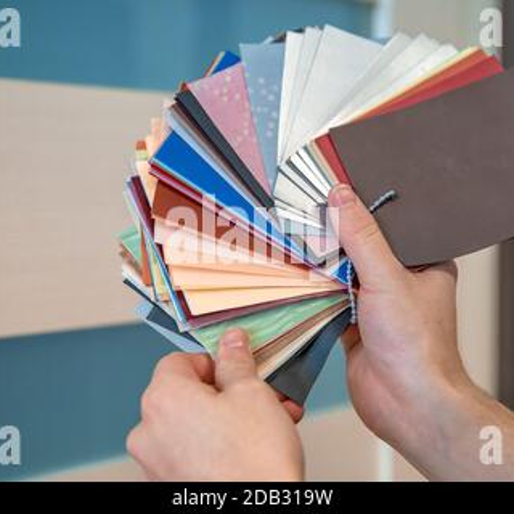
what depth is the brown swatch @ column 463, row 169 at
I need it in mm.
Roughly 675 millimeters.

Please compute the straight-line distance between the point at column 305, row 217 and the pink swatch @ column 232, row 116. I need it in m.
Roughly 0.076 meters.

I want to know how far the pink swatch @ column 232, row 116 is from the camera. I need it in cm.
Roughly 68.8 centimeters.

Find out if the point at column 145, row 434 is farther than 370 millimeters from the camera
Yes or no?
Yes.

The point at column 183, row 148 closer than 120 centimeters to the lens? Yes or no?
Yes.

